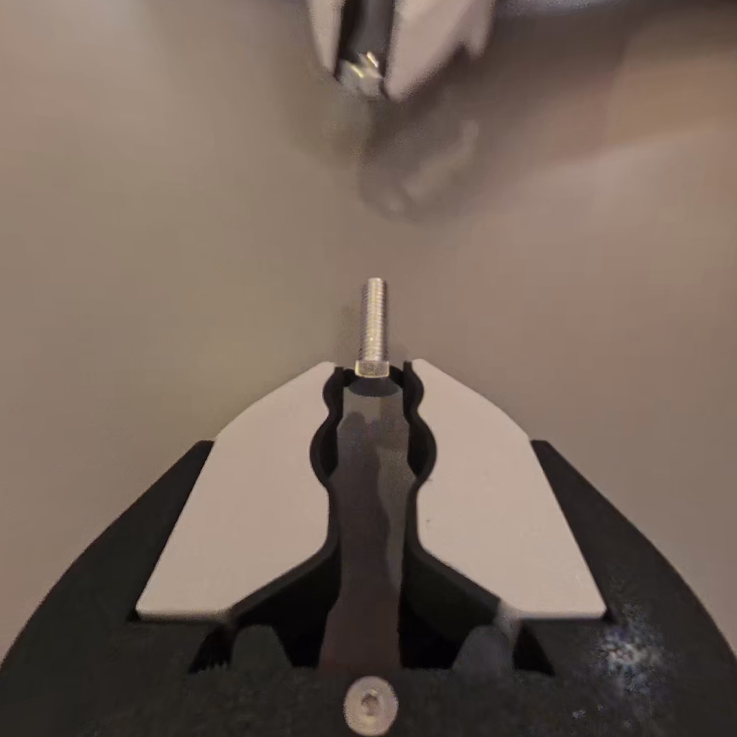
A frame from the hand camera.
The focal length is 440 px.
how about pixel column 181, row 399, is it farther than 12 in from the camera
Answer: No
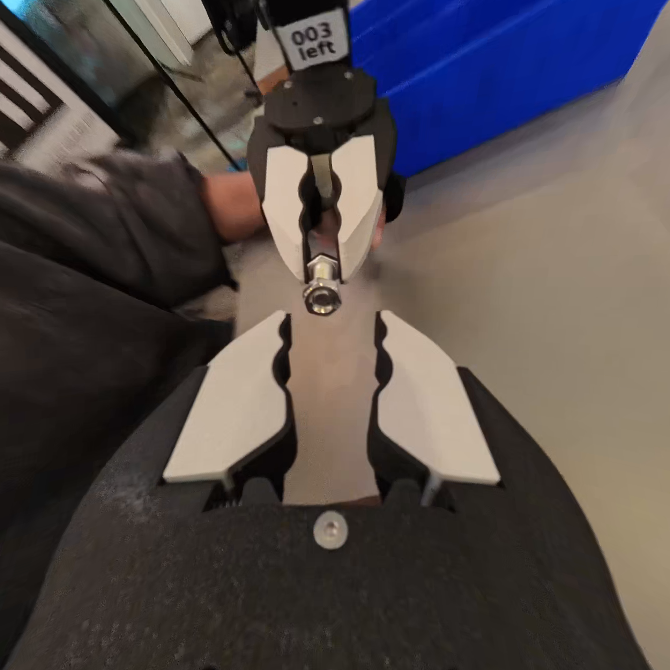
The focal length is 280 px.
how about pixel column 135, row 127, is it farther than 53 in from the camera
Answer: Yes
